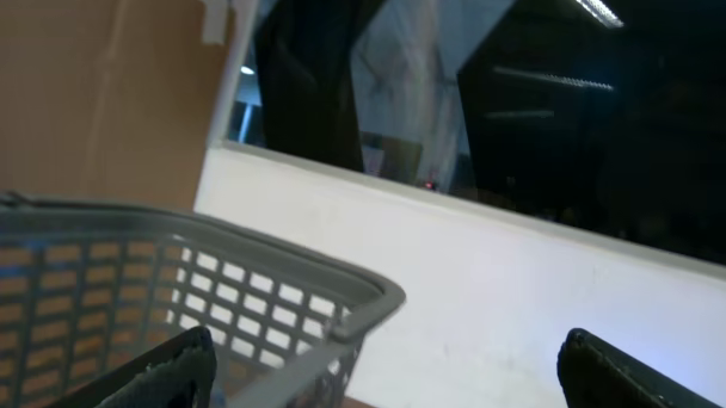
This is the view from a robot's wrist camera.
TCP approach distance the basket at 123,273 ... 24.2 cm
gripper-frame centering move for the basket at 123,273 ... 25.8 cm to the left, then 14.9 cm down
